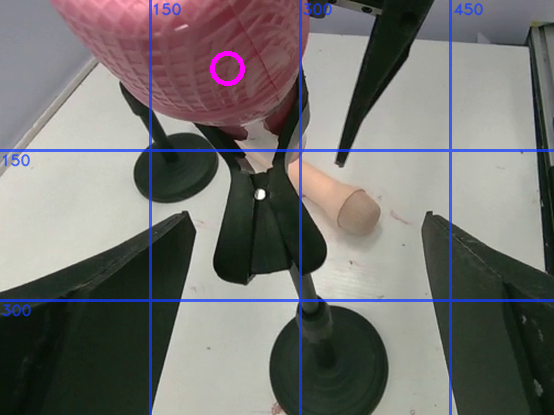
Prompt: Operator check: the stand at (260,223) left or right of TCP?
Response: left

